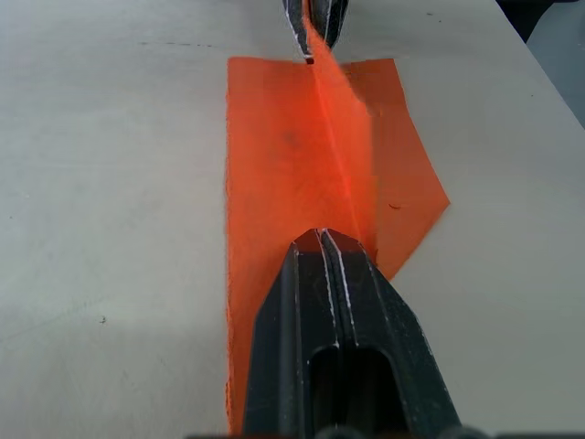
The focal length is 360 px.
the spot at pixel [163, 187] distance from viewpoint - 4 inches.
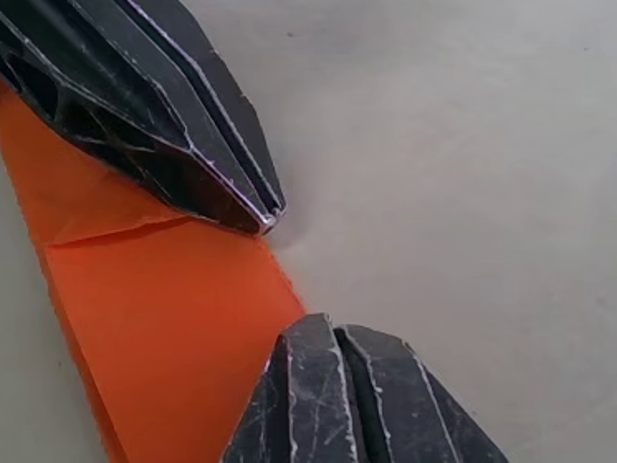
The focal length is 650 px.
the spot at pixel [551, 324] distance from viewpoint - 4 inches.
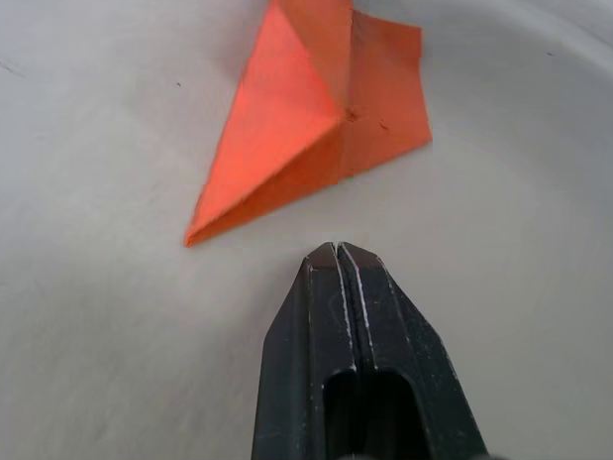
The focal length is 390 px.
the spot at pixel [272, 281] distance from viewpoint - 4 inches.
